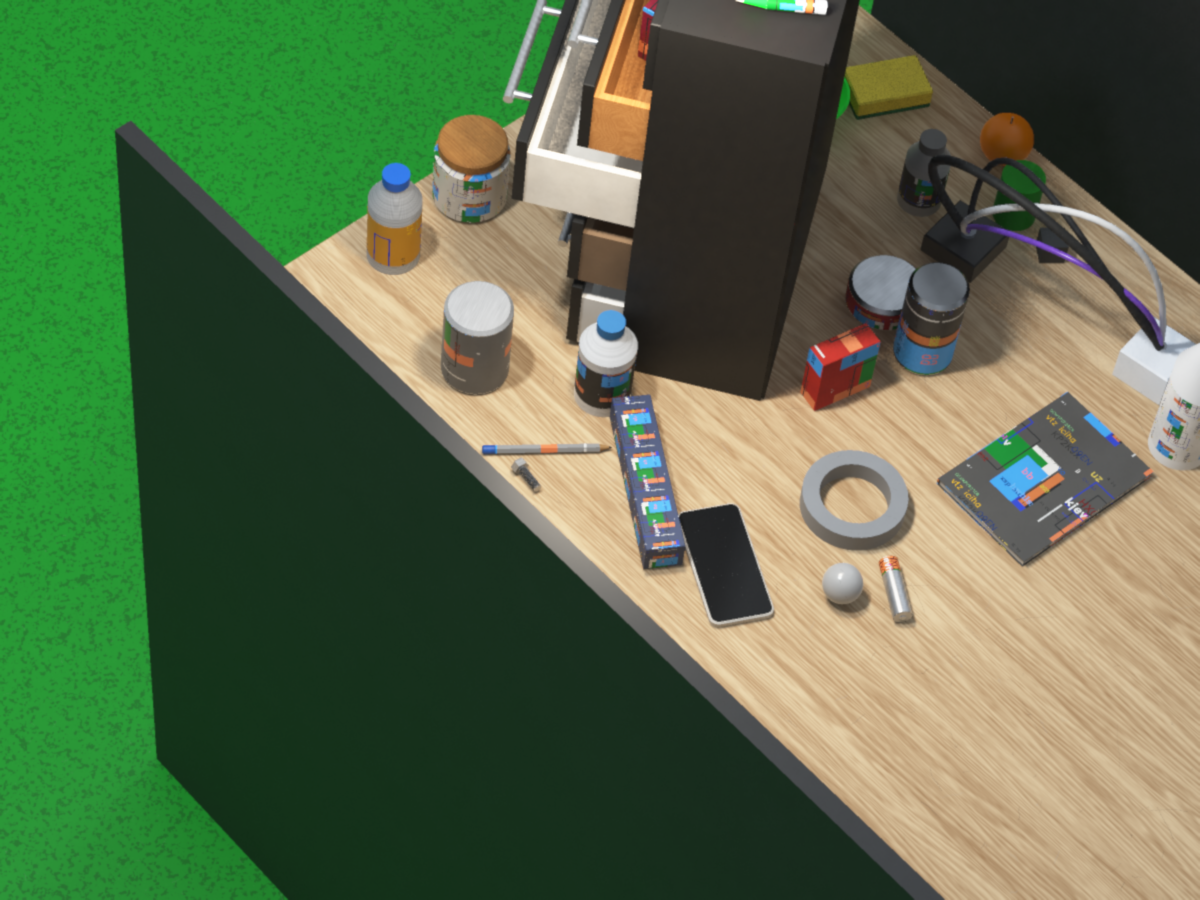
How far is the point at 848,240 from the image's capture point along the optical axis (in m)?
3.718

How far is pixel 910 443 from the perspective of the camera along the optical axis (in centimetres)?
355.9

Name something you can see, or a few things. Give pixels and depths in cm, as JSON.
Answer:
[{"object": "ball", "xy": [842, 583], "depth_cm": 339.9}, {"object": "box", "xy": [840, 367], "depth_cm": 353.0}]

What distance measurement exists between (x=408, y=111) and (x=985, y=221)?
1.429 m

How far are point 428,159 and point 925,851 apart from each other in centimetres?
189.0

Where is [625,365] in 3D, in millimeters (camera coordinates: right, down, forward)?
(27, -89, 3484)

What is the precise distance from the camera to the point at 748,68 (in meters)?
3.171

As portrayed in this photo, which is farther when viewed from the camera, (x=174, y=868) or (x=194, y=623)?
(x=174, y=868)

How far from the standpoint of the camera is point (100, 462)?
177.54 inches

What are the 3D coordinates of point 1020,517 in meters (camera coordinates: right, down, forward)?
(0.445, 0.071, 3.500)

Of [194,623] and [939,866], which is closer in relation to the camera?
[939,866]

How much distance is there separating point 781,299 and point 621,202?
0.650 feet

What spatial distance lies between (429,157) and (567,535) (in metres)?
1.523

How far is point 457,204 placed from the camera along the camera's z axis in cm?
366.3

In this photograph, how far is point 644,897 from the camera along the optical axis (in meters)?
3.271

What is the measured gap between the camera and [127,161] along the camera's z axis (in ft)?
10.747

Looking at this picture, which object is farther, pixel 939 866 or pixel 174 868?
pixel 174 868

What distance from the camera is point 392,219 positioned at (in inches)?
140.28
